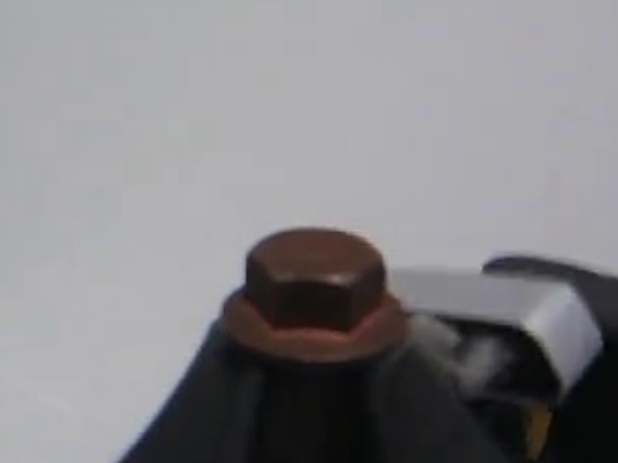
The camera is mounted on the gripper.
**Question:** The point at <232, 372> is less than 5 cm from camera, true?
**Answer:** No

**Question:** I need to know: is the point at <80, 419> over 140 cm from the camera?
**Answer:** No

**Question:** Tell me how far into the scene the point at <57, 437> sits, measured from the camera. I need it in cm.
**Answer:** 79.6 cm

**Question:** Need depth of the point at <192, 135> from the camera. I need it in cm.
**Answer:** 70.9 cm

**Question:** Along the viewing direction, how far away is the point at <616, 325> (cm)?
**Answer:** 27.5 cm

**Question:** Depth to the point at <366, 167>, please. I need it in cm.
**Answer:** 67.2 cm

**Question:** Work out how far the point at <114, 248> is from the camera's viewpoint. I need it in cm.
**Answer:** 75.7 cm

